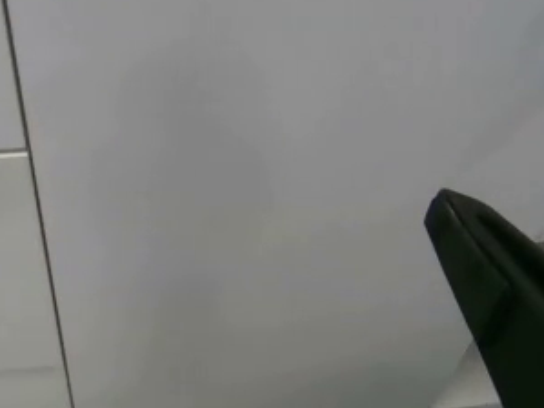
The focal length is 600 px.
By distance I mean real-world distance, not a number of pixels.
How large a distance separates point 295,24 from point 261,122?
63 millimetres

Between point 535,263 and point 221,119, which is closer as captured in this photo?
point 535,263

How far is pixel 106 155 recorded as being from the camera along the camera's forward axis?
359 millimetres

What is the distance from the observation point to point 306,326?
0.52m

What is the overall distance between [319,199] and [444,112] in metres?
0.10

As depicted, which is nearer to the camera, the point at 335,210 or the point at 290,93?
the point at 290,93

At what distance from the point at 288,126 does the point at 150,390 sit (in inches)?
11.29

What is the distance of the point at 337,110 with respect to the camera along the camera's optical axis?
38.7cm

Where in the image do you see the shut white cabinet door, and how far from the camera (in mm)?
(275,188), 414 mm

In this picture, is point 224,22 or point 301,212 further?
point 301,212

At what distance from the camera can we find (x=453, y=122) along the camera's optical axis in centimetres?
42.0

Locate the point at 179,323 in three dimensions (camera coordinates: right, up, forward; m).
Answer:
(-0.076, -0.097, 0.475)

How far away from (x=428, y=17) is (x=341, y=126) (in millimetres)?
78

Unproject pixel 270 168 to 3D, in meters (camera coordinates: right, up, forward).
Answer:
(-0.003, 0.023, 0.401)

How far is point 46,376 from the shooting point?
47.6 centimetres

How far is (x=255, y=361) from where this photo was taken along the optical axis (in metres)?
0.54

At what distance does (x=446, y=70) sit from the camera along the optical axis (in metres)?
0.39

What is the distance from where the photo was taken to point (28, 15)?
0.29 meters
